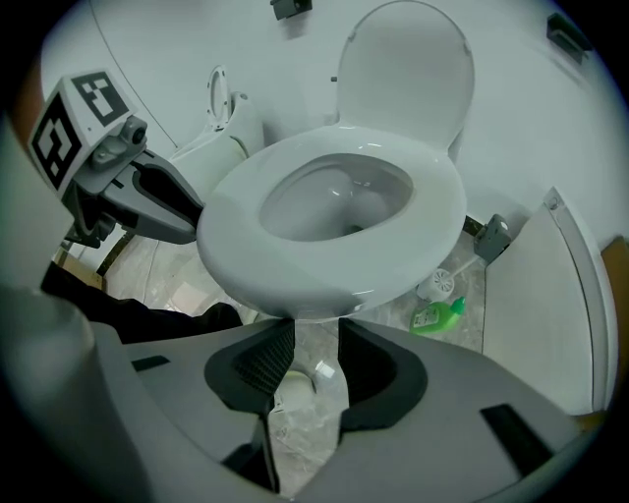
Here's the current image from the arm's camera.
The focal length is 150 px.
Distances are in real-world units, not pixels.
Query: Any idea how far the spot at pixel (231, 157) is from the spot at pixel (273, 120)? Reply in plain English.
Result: The Euclidean distance from the spot at pixel (231, 157) to the spot at pixel (273, 120) measures 478 millimeters.
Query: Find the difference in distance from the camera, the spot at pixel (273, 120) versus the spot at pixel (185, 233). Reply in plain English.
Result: Subtracting the depth of the spot at pixel (185, 233) from that of the spot at pixel (273, 120) gives 757 millimeters.
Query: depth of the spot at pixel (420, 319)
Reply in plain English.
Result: As far as I can tell, the spot at pixel (420, 319) is 380 millimeters from the camera.
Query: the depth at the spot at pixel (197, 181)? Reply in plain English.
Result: Measured from the camera, the spot at pixel (197, 181) is 700 millimeters away.
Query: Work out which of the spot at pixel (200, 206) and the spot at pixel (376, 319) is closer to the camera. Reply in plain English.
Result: Comparing how far the spot at pixel (200, 206) and the spot at pixel (376, 319) are from the camera, the nearer is the spot at pixel (200, 206).
